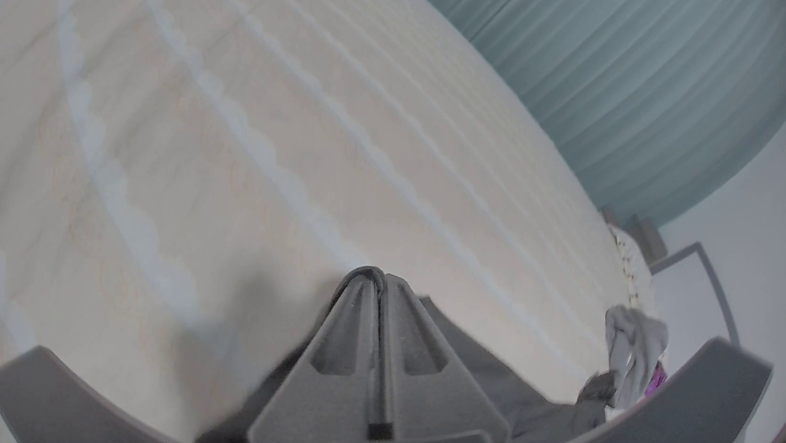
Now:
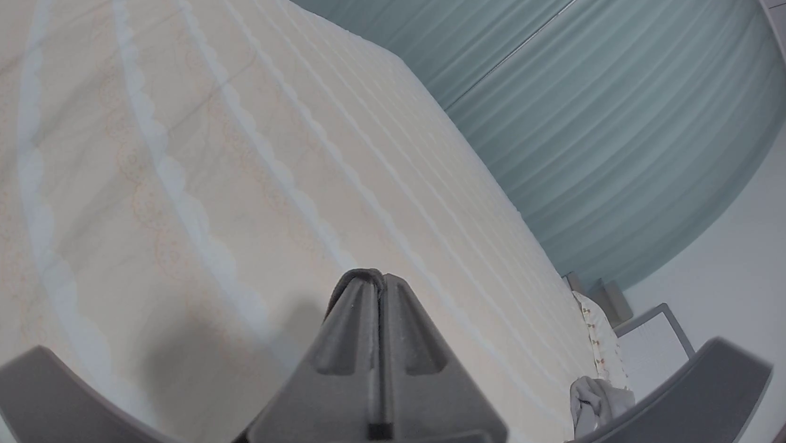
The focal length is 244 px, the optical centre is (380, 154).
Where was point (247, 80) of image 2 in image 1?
[267, 10]
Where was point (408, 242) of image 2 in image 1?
[438, 144]
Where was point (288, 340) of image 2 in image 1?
[326, 216]
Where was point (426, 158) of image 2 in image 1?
[452, 77]
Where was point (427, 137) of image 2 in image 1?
[453, 59]
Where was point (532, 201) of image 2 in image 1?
[567, 129]
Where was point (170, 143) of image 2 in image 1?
[206, 61]
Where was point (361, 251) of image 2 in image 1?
[392, 146]
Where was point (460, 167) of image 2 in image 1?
[489, 89]
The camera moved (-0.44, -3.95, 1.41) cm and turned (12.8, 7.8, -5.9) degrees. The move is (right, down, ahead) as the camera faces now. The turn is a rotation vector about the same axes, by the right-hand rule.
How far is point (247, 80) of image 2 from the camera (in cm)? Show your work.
Same point in image 1: (267, 10)
Lens distortion: too large to triangulate
Depth ≈ 21.5 cm
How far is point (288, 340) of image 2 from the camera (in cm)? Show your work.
Same point in image 1: (326, 216)
Lens distortion: too large to triangulate
Depth ≈ 10.8 cm
